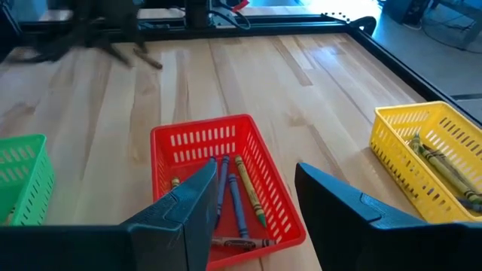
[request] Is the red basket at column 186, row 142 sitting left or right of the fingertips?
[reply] left
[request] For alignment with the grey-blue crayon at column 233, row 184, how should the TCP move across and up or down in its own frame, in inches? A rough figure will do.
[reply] 1 inch to the left; 4 inches down
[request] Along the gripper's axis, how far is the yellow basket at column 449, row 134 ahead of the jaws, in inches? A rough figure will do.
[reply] approximately 8 inches
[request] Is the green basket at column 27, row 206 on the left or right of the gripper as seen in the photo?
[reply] left
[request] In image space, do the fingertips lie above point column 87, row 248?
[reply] yes
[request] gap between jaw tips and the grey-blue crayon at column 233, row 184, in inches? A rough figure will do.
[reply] approximately 7 inches
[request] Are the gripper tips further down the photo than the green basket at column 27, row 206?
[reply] no
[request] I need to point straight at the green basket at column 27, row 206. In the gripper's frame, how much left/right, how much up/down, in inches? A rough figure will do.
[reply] 8 inches left and 3 inches down
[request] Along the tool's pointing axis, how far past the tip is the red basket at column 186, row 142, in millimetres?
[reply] approximately 164 millimetres
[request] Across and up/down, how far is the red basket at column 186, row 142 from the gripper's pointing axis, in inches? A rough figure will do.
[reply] 3 inches left and 2 inches down
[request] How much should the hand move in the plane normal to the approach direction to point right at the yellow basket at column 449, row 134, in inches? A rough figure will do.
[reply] 10 inches right and 2 inches down
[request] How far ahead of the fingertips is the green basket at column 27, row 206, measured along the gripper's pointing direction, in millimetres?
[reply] approximately 78 millimetres
